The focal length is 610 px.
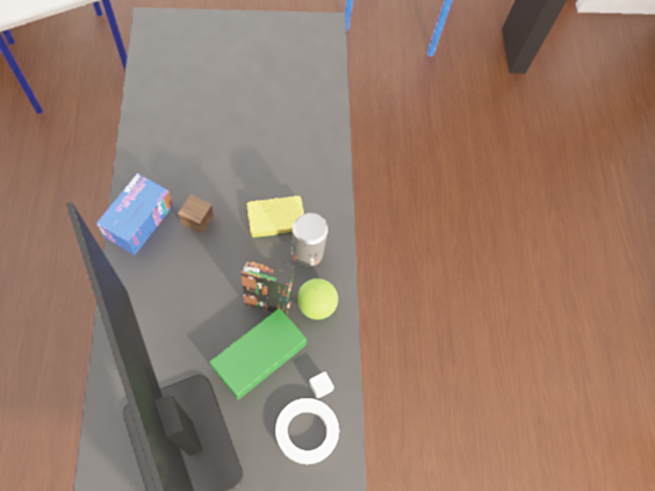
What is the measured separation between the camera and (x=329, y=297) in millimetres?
1175

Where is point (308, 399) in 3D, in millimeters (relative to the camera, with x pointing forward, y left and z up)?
(1133, 37, -288)

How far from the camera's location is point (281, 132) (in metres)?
1.404

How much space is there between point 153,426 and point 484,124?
210.8 centimetres

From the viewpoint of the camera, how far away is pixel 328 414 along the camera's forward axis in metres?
1.124

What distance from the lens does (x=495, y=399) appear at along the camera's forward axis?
2.078 meters

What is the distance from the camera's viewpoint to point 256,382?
113.8 centimetres

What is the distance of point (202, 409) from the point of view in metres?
1.122

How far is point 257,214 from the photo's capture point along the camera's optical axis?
1.285 m

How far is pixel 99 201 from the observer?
2.262 meters

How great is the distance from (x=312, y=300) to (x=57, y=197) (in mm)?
1488

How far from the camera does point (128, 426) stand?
3.597ft

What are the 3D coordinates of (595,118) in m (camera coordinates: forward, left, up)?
(2.609, -1.092, 0.515)

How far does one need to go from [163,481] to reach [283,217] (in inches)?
27.64

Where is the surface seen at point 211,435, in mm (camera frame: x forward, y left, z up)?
(1103, 213, -350)

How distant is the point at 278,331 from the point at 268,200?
0.296 meters

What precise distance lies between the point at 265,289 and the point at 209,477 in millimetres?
351
